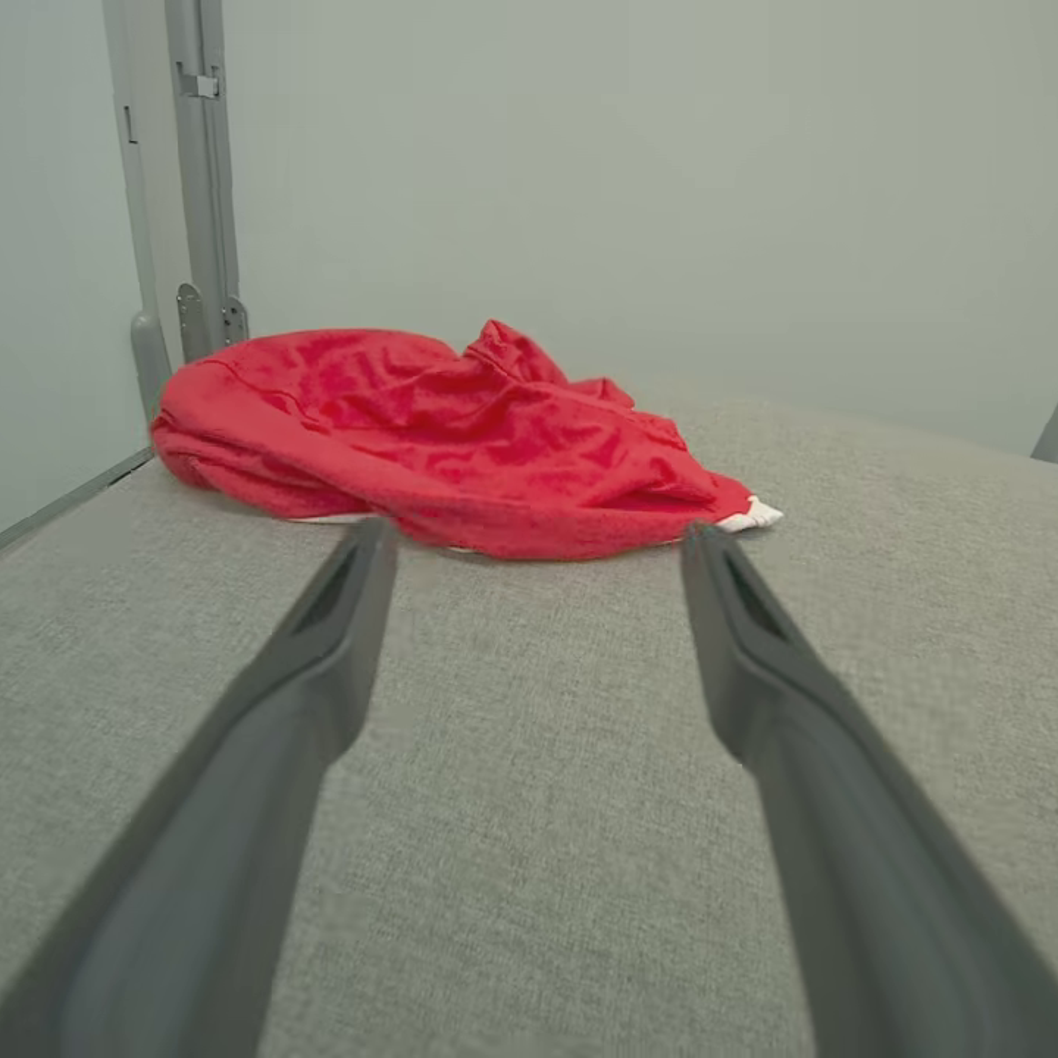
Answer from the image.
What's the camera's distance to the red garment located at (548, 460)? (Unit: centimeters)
Roughly 34.6 centimeters.
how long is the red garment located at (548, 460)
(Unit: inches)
11.4 inches, roughly.
